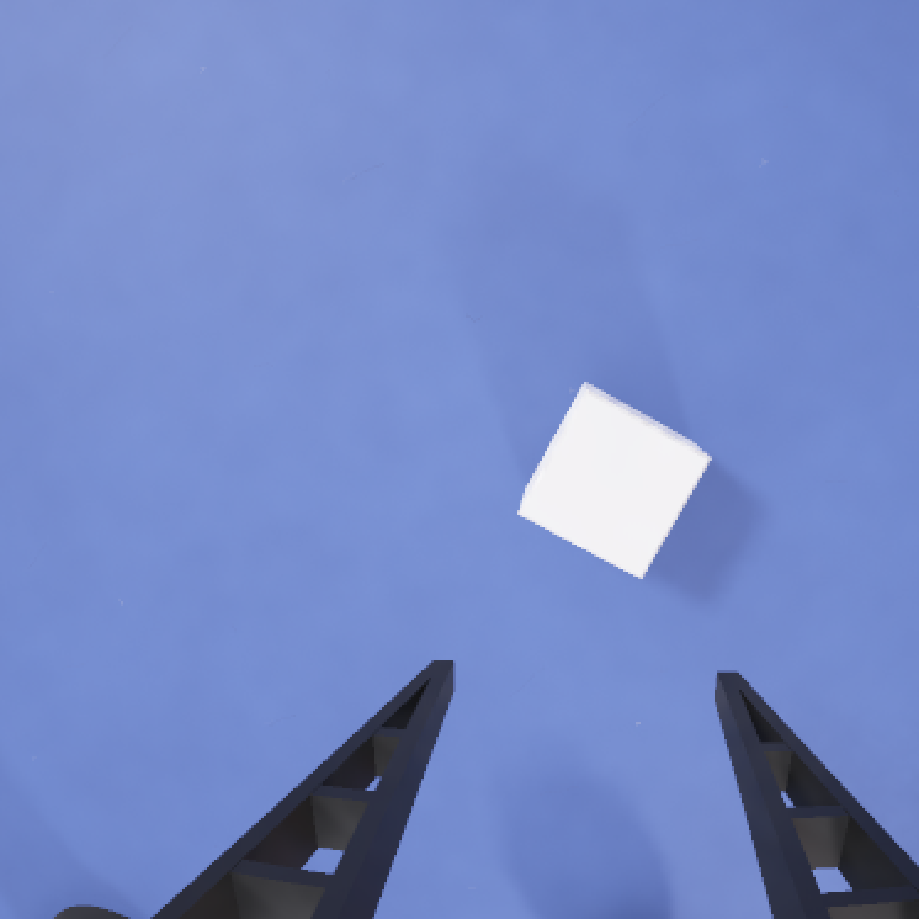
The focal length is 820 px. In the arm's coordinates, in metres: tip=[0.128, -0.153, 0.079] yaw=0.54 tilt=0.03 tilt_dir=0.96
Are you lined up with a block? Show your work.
Block: at (612, 481)
Where the gripper would land: (579, 532)
Error right in the image ≈ 0.008 m
Error up in the image ≈ 0.015 m
Image right, in the arm's axes = (cos(yaw), sin(yaw)) = (cos(0.54), sin(0.54)) = (0.858, 0.514)
Image up, in the arm's axes = (-sin(yaw), cos(yaw)) = (-0.514, 0.858)
Move = error right * image right + error up * image up = 0.008 * (0.858, 0.514) + 0.015 * (-0.514, 0.858) = (-0.001, 0.017) m
Goal = tip + move = (0.128, -0.153) + (-0.001, 0.017) = (0.127, -0.136) m
Length of the move = sqrt((-0.001)^2 + 0.017^2) = 0.017 m
Lined up (within 0.02 m)? 0.017 < 0.02, so yes
